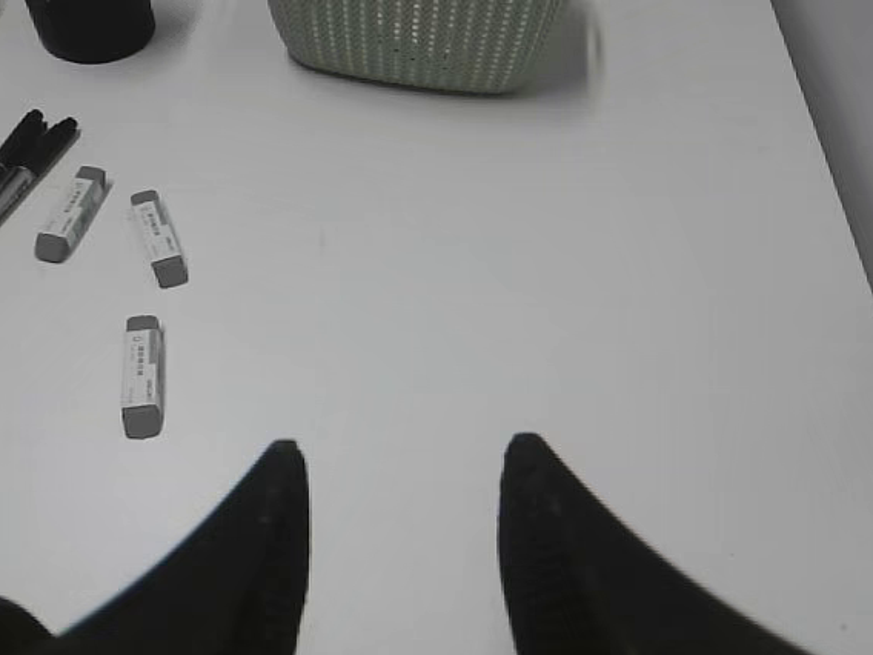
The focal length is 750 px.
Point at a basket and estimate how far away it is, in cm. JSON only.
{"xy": [414, 39], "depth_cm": 45.3}
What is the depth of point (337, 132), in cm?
46.4
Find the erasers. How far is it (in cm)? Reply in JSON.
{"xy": [145, 375], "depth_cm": 35.3}
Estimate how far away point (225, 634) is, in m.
0.069
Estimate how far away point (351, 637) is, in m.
0.306
